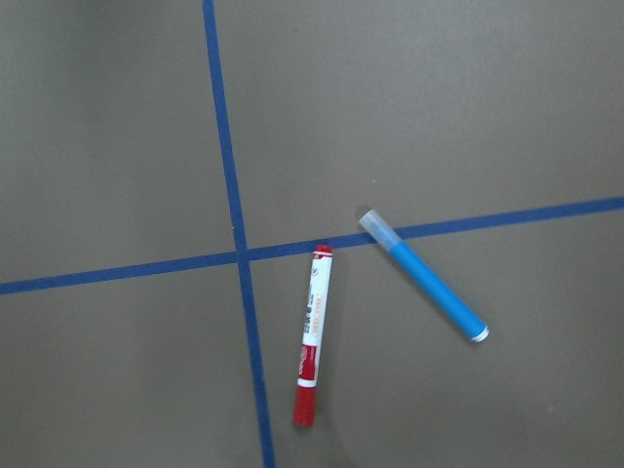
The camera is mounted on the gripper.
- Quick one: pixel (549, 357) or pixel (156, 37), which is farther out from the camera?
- Pixel (156, 37).
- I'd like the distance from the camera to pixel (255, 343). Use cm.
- 37 cm.
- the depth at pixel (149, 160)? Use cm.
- 39 cm.
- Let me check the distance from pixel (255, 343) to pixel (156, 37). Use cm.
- 28 cm.
